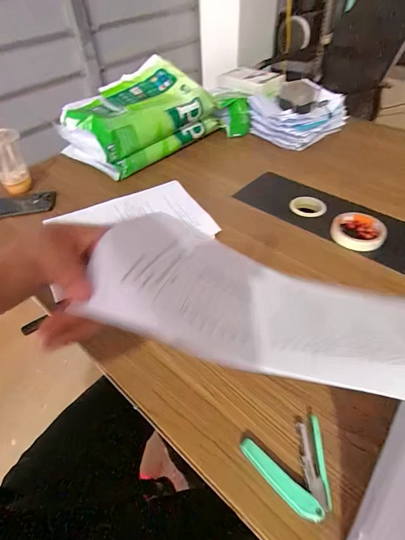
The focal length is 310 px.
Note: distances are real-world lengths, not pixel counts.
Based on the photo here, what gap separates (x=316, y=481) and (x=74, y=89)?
1442 mm

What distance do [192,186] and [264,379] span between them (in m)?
0.48

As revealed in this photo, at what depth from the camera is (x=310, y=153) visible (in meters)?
0.81

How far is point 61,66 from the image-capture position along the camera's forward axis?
3.899 ft

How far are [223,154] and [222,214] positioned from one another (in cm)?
21.0

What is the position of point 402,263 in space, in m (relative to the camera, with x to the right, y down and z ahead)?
(0.403, -0.014, 0.634)

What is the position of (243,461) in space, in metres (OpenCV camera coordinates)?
(0.045, 0.209, 0.344)

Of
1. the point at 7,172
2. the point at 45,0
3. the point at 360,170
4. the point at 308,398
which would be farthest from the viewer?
the point at 45,0

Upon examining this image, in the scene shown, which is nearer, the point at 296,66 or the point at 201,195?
the point at 201,195

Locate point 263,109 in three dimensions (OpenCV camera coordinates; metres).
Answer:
(0.154, -0.408, 0.800)

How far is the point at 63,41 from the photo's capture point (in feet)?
3.71

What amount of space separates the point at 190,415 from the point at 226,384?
5.7 centimetres

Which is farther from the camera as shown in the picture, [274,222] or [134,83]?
[134,83]

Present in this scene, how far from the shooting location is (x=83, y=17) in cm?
106.1

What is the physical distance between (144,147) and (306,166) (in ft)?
1.28

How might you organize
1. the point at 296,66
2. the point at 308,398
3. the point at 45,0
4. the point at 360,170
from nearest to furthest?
the point at 308,398 → the point at 360,170 → the point at 45,0 → the point at 296,66

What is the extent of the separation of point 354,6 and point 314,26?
17.3cm

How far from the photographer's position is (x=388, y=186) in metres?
0.69

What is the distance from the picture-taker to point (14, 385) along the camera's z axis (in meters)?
1.18

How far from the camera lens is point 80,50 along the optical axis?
3.756 feet

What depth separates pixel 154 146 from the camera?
740 millimetres

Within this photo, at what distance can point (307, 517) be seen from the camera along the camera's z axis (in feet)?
0.97

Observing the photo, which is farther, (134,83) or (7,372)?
(7,372)
